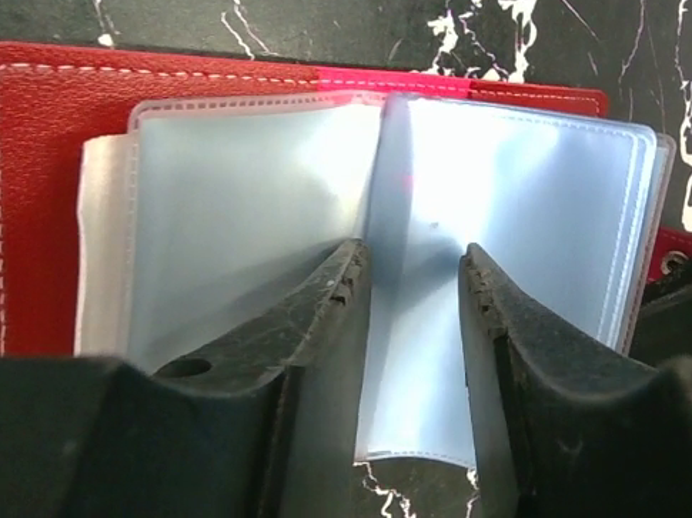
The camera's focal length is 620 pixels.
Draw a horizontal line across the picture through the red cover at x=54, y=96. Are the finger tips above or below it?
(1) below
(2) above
1
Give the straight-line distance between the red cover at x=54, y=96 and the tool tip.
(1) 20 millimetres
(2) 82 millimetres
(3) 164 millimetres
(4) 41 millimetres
2
